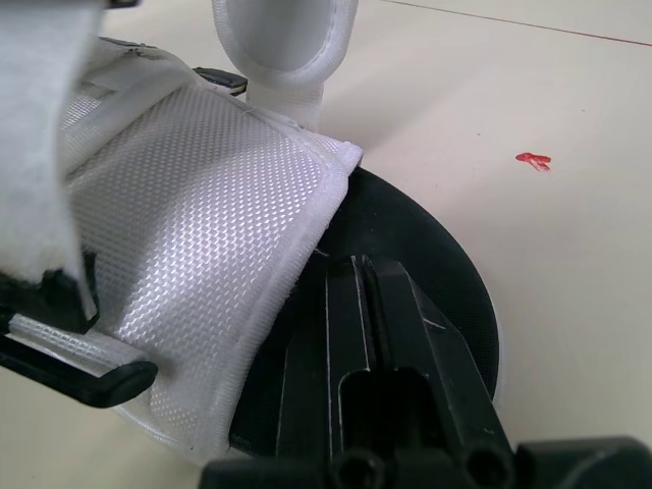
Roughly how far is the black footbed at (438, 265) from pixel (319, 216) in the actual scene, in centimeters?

Close to 4 centimeters.

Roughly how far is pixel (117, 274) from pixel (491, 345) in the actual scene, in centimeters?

Close to 8 centimeters.

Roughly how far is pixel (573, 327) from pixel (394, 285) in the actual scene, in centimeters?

Close to 7 centimeters.

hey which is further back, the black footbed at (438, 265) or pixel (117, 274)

Looks like the black footbed at (438, 265).

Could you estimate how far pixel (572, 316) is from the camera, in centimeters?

Depth: 11 centimeters.

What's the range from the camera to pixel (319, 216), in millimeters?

The depth is 86 millimeters.

